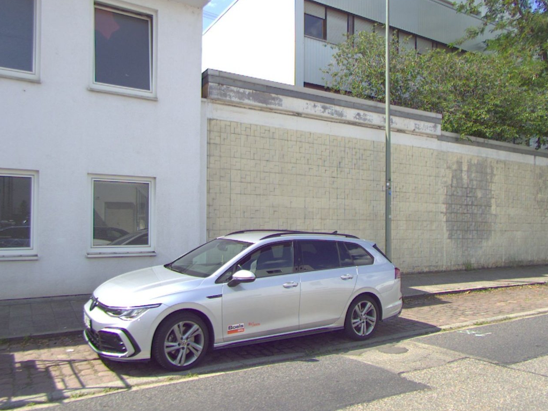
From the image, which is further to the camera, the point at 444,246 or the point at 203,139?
the point at 444,246

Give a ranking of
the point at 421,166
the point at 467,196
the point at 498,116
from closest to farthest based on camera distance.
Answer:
the point at 421,166 → the point at 467,196 → the point at 498,116

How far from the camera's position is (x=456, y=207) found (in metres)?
13.4

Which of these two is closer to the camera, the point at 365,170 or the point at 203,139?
the point at 203,139

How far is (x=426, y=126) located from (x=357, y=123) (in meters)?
2.49

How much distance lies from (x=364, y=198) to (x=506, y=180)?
21.6 feet

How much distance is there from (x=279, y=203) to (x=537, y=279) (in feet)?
25.9

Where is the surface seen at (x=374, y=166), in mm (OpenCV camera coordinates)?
(2672, -1008, 11604)

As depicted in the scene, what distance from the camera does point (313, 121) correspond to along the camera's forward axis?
10.5 metres

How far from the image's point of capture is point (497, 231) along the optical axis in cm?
1460

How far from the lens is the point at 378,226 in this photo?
38.1ft

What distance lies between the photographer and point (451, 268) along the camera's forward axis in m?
13.2

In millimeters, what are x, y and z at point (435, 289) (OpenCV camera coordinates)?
(3670, 1851, 9924)

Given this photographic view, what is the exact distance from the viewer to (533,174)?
15.9 m

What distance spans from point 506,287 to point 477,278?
2.46ft

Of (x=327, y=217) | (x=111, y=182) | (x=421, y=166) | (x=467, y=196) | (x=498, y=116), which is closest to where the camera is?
(x=111, y=182)

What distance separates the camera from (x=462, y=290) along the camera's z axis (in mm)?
10339

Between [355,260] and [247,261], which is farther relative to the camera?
[247,261]

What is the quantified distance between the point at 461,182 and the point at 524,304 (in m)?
5.40

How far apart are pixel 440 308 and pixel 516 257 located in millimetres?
8711

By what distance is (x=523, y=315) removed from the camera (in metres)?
7.59

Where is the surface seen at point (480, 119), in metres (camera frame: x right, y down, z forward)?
(6.56, -2.62, 14.07)

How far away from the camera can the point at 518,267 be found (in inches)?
560
